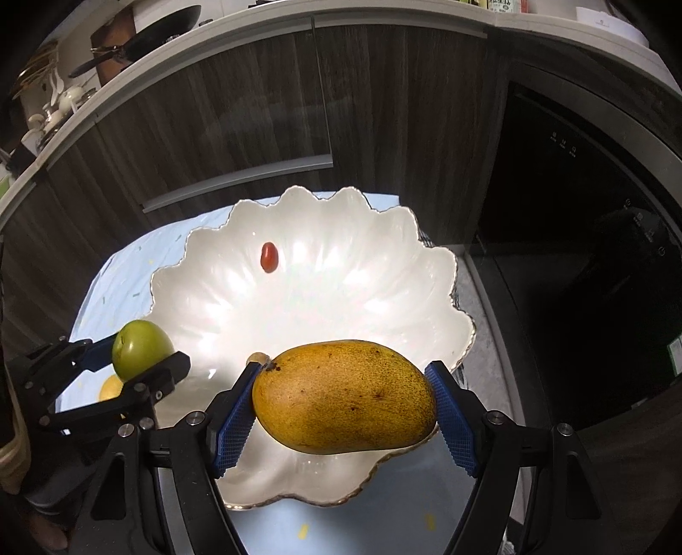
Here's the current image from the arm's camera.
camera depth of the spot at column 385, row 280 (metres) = 0.240
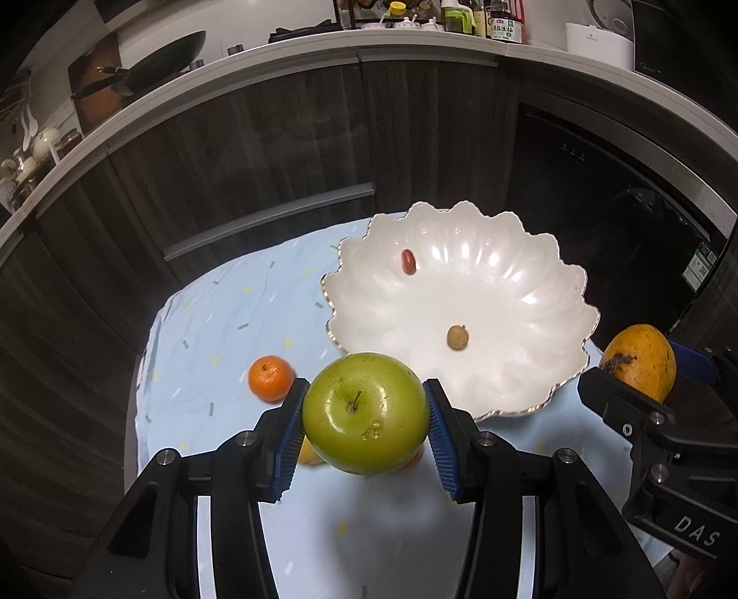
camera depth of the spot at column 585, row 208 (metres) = 0.463
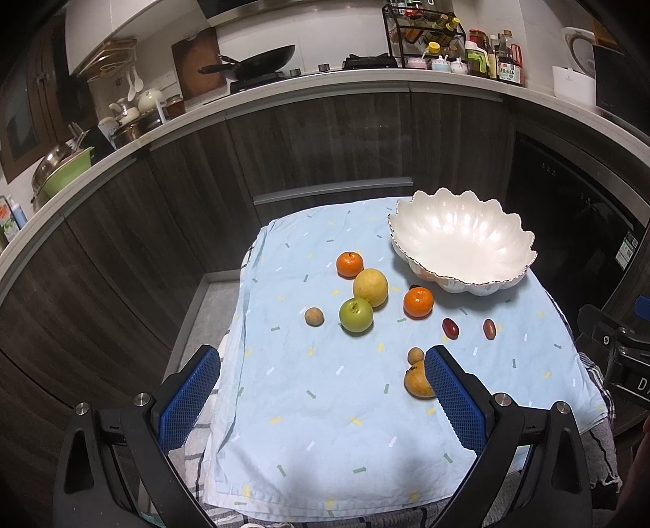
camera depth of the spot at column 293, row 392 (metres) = 0.302
